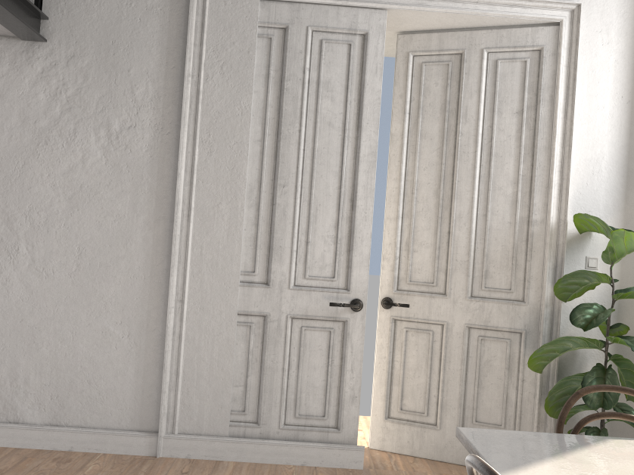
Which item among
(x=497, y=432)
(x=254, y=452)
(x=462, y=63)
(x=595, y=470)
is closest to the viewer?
(x=595, y=470)

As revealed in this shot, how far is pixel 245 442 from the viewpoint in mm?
4030

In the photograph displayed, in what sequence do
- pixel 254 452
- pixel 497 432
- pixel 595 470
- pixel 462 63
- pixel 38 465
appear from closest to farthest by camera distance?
pixel 595 470
pixel 497 432
pixel 38 465
pixel 254 452
pixel 462 63

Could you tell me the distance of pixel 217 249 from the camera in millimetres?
4084

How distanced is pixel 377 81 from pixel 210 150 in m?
1.11

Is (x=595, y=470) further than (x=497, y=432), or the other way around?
(x=497, y=432)

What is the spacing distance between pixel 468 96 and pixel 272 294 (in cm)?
180

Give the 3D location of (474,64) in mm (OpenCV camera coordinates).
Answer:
(1020, -1118, 4346)

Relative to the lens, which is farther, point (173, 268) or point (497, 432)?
point (173, 268)

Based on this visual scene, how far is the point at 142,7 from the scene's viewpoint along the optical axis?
4105mm

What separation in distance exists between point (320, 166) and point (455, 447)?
198cm

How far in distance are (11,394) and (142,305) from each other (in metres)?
0.95

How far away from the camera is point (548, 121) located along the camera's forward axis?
4.15 meters

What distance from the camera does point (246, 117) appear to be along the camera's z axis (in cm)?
410

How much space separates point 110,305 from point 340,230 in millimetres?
1469

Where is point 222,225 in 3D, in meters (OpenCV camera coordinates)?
(-0.57, -0.08, 4.08)

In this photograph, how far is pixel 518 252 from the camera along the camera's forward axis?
165 inches

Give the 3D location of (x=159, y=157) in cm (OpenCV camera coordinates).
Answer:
(-96, -48, 409)

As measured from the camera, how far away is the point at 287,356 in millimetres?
4100

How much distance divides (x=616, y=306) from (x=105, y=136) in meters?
3.29

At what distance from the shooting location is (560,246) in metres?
4.09

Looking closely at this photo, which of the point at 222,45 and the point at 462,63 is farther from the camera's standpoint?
the point at 462,63

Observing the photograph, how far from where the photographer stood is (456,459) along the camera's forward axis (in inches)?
168
